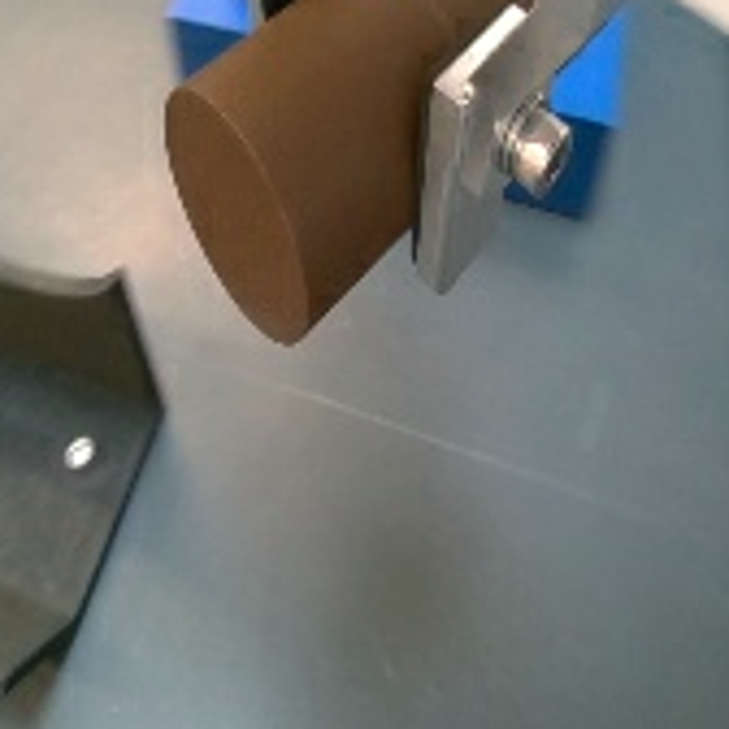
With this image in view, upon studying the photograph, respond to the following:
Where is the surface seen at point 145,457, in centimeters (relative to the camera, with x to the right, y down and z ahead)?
(-9.4, 3.0, 28.9)

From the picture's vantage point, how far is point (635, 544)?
28.0cm

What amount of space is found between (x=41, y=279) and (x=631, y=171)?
29.7cm

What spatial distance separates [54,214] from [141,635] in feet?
0.590

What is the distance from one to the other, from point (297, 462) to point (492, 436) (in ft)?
0.279

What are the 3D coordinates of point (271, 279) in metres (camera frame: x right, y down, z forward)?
(-0.016, -0.011, 0.119)

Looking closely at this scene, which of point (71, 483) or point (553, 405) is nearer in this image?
point (71, 483)

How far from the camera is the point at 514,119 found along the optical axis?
0.351ft

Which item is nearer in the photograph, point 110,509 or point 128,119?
point 110,509

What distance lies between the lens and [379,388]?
30.8 cm

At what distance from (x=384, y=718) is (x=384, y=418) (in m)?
0.093

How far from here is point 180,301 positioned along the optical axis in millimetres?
326

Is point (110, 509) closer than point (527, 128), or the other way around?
point (527, 128)

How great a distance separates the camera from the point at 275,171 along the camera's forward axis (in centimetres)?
10.4

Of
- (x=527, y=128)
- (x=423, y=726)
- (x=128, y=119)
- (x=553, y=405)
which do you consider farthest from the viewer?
(x=128, y=119)

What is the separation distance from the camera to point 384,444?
296mm

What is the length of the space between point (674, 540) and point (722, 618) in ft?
0.086

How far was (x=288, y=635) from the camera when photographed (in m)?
0.263

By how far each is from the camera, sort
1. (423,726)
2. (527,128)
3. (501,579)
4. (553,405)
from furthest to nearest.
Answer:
1. (553,405)
2. (501,579)
3. (423,726)
4. (527,128)

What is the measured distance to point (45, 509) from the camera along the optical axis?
10.76 inches

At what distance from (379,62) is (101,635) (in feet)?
0.701

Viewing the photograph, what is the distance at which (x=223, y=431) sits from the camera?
298 mm

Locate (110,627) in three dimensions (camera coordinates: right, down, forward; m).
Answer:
(-0.098, 0.076, 0.262)
